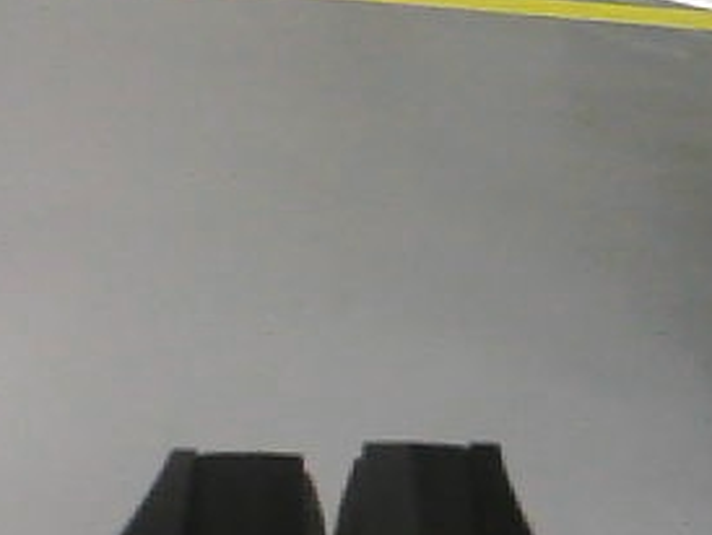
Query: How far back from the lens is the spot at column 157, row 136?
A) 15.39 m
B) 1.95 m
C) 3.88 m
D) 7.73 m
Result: B) 1.95 m
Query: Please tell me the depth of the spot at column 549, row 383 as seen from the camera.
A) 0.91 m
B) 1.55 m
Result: B) 1.55 m
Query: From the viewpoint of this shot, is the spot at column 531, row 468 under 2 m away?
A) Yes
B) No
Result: A) Yes
